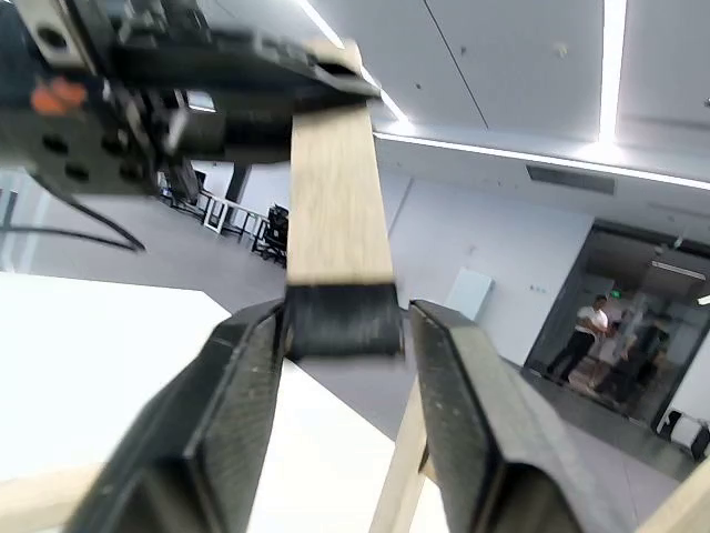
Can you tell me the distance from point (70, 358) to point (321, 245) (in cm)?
45.9

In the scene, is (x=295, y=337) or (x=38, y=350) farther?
(x=38, y=350)

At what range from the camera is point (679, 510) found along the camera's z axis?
0.089m

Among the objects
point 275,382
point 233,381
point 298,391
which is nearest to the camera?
point 233,381

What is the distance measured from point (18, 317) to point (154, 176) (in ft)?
1.552

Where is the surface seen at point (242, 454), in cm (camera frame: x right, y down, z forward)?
(-2.2, 3.4, 6.7)

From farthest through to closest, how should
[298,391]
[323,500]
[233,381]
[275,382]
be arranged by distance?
[298,391]
[323,500]
[275,382]
[233,381]

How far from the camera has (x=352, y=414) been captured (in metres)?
0.553

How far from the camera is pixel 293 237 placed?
10.5 centimetres

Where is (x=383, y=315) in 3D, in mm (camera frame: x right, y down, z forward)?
(8, 8, 94)

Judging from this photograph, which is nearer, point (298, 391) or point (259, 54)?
point (259, 54)

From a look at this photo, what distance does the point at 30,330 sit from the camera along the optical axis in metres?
0.424

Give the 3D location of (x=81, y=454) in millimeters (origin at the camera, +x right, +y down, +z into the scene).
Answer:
(-235, 146, 290)

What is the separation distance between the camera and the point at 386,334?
0.307 ft

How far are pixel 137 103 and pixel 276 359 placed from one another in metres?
0.110

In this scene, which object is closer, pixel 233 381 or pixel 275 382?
pixel 233 381

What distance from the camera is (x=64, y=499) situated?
235 mm

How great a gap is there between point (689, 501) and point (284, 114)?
6.81 inches

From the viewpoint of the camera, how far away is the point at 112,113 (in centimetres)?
11.5

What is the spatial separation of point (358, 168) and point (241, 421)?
0.087 m

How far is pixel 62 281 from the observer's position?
23.14 inches

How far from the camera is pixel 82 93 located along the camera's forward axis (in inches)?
4.34

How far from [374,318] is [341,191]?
0.046 metres
